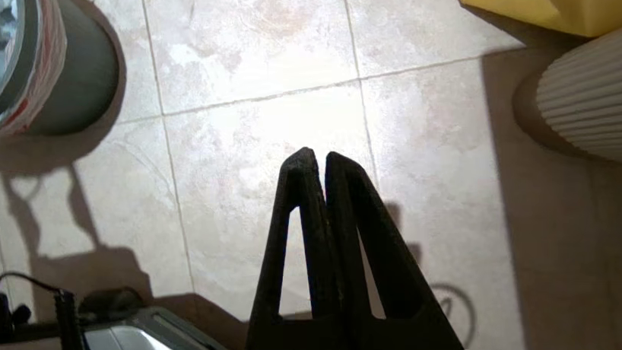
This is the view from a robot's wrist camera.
### distance camera the spot at pixel 110,179
I need it in cm.
75.5

### Does the spot at pixel 30,138 lie farther from the camera than the spot at pixel 81,72? Write 1 for yes and 0 for no.
1

### i need the depth for the spot at pixel 57,208
I need it in cm.
75.9

### I'm trying to figure out if the spot at pixel 566,177 or the spot at pixel 596,130 is closer to the camera. Which?
spot at pixel 596,130

